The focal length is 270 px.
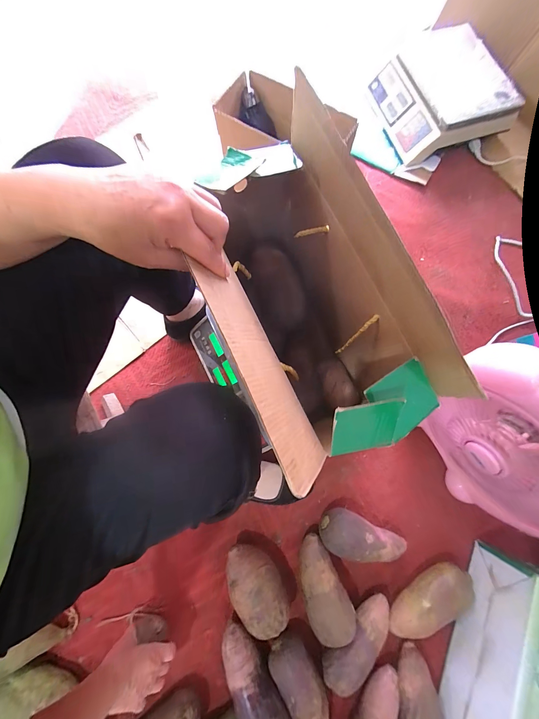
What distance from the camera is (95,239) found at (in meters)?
0.207

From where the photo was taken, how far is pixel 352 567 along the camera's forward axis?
22.82 inches

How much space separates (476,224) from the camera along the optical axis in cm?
77.4

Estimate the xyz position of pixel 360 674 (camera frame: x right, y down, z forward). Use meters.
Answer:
(0.159, 0.551, 0.484)

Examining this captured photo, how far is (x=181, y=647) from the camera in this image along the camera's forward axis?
551 millimetres

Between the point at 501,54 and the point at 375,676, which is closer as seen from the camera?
the point at 375,676

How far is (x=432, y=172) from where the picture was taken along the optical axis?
0.807 metres

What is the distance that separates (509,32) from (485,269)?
28.11 inches

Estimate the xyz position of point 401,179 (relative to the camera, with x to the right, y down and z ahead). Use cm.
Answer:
(39.1, -53.4, 80.5)

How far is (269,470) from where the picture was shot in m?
0.566

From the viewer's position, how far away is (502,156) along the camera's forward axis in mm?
811

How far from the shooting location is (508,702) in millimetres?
419

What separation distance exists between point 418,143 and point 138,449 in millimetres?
1029

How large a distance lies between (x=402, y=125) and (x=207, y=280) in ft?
3.102

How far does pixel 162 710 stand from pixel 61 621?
9.99 inches

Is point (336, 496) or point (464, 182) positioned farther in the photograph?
point (464, 182)

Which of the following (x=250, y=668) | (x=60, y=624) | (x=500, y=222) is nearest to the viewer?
(x=250, y=668)

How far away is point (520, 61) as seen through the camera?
805 millimetres

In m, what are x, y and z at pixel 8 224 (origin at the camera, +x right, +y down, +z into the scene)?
(-0.201, -0.104, 0.211)

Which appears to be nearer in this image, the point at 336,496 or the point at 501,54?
the point at 336,496

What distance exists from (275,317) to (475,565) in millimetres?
651

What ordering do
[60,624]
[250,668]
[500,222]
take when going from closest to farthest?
1. [250,668]
2. [60,624]
3. [500,222]

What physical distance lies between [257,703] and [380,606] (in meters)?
0.270
